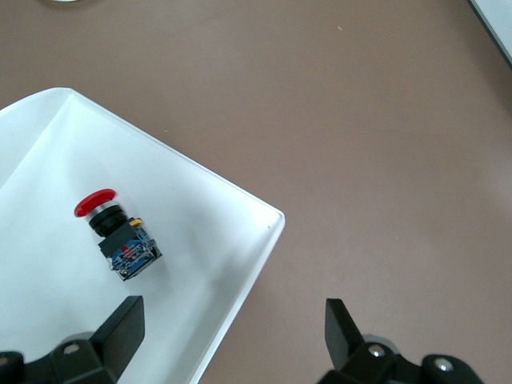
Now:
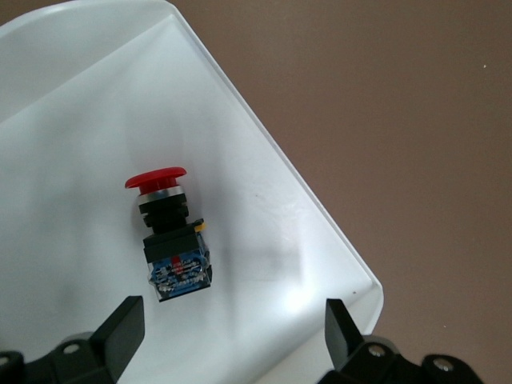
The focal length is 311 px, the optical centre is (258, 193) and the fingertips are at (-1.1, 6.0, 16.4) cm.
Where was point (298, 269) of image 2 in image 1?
[222, 224]
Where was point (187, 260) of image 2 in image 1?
[131, 245]
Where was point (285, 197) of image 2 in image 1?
[194, 181]
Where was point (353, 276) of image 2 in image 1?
[263, 215]
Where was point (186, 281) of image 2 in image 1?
[136, 260]
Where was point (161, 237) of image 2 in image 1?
[109, 237]
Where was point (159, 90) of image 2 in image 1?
[82, 146]
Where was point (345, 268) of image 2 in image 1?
[256, 212]
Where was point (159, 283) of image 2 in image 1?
[119, 268]
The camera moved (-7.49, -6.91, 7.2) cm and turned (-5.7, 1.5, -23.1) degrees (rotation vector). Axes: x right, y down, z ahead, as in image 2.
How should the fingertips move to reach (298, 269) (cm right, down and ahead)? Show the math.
Same point in image 1: (222, 224)
Lens distortion: small
With the camera's turn undone = (222, 224) rotated by (5.7, -1.5, 23.1) degrees = (211, 176)
Parallax in y = 176 − 269 = -93 px
Pixels from centre = 176 − 193 = -17 px
Depth = (focal length × move down − pixels from centre × move ahead) / parallax = (311 × (-6.91) − (-17) × 7.2) / (-93) = (-2149.01 − (-122.4)) / (-93) = -2026.61 / (-93) = 21.8 cm
Right of the camera = (x − centre x) × depth / focal length = (298 − 258) × 21.8 / 311 = 2.8 cm
Down from the camera = (y − centre y) × depth / focal length = (269 − 193) × 21.8 / 311 = 5.3 cm
From the fingertips = (right, down, depth) − fingertips = (2.8, 5.3, 21.8) − (-1.1, 6.0, 16.4) = (3.9, -0.7, 5.4) cm
If I closed now, would that point be between the fingertips? no
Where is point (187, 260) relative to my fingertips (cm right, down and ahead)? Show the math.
Same point in image 1: (131, 245)
Lens distortion: small
With the camera's turn undone = (131, 245) rotated by (5.7, -1.5, 23.1) degrees = (118, 159)
Parallax in y = 159 − 260 = -101 px
Pixels from centre = 159 − 193 = -34 px
Depth = (focal length × move down − pixels from centre × move ahead) / parallax = (311 × (-6.91) − (-34) × 7.2) / (-101) = (-2149.01 − (-244.8)) / (-101) = -1904.21 / (-101) = 18.9 cm
Right of the camera = (x − centre x) × depth / focal length = (187 − 258) × 18.9 / 311 = -4.3 cm
Down from the camera = (y − centre y) × depth / focal length = (260 − 193) × 18.9 / 311 = 4.1 cm
From the fingertips = (right, down, depth) − fingertips = (-4.3, 4.1, 18.9) − (-1.1, 6.0, 16.4) = (-3.2, -1.9, 2.5) cm
If I closed now, would that point be between the fingertips? no
